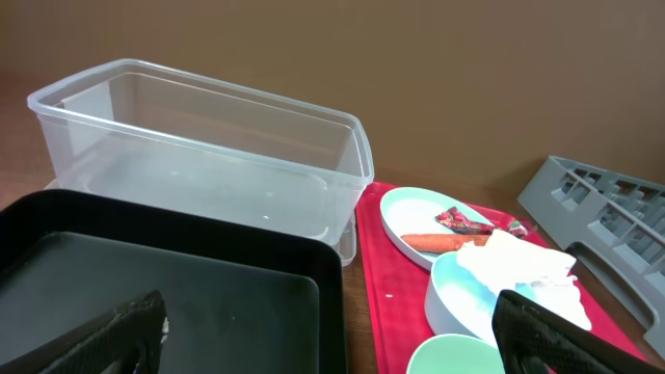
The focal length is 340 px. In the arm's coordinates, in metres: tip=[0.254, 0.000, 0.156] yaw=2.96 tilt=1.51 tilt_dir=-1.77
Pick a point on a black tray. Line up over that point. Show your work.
Black tray: pixel (156, 281)
Spot straight below the gripper: below the image
Gap right in the image ~ -0.106 m
Gap up in the image ~ 0.139 m
Image right, in the arm's axes = (cos(yaw), sin(yaw)) = (cos(2.96), sin(2.96)) = (-0.984, 0.181)
Image up, in the arm's axes = (-sin(yaw), cos(yaw)) = (-0.181, -0.984)
Move = gap right * image right + gap up * image up = -0.106 * (-0.984, 0.181) + 0.139 * (-0.181, -0.984) = (0.079, -0.156) m
Goal = tip + move = (0.254, 0.000) + (0.079, -0.156) = (0.333, -0.156) m
Length of the move = sqrt(0.079**2 + (-0.156)**2) = 0.175 m
Already lined up (within 0.02 m)? 0.175 >= 0.02, so no
